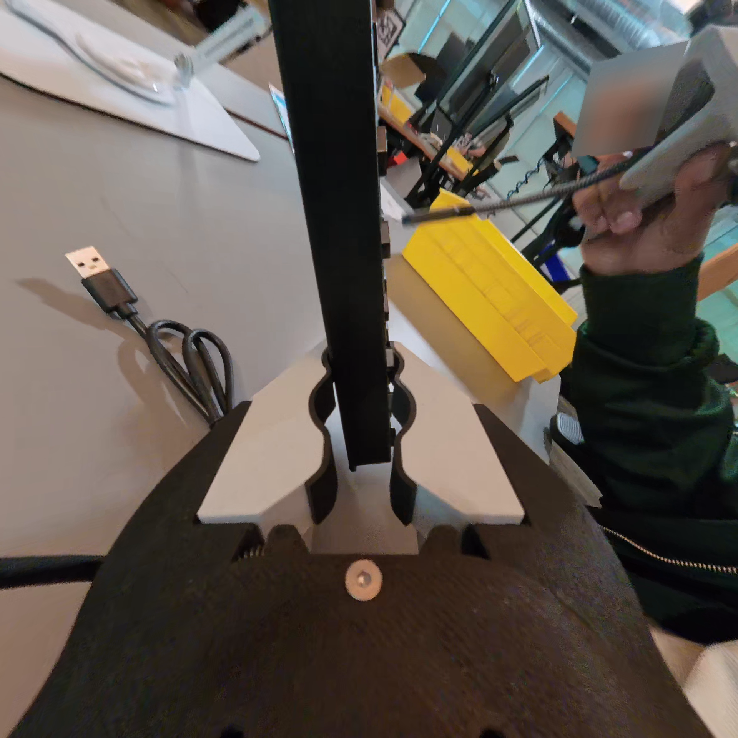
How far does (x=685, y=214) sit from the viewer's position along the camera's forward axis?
0.191 metres

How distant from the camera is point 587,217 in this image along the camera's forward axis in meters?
0.231

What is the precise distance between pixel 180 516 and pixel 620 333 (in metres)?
0.335

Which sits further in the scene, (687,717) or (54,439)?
(54,439)

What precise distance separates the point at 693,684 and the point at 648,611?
0.066 metres

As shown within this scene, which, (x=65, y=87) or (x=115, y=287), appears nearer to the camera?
(x=115, y=287)

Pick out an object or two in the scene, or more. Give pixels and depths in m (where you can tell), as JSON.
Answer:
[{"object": "yellow bin", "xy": [491, 287], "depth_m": 0.423}, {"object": "grey tabletop", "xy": [167, 223], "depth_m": 0.216}, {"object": "long black USB hub", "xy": [333, 223], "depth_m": 0.085}, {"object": "braided cable", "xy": [531, 197]}, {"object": "black USB cable", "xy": [187, 359]}]

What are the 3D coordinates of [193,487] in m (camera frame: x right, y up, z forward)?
(-0.039, -0.026, 0.068)

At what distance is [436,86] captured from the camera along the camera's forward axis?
4258 millimetres

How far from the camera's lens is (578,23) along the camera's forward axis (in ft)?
14.418

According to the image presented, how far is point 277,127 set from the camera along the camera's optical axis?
0.483 meters

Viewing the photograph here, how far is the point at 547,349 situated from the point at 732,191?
0.248 meters

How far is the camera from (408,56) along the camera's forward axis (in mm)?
2054

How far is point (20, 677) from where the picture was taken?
3.24 inches

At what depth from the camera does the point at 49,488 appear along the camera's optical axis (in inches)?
4.17

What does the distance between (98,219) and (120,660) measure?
0.746 ft

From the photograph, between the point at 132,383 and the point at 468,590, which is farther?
the point at 132,383

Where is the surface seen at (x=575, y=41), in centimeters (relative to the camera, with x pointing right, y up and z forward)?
(306.1, 485.4, 458.7)
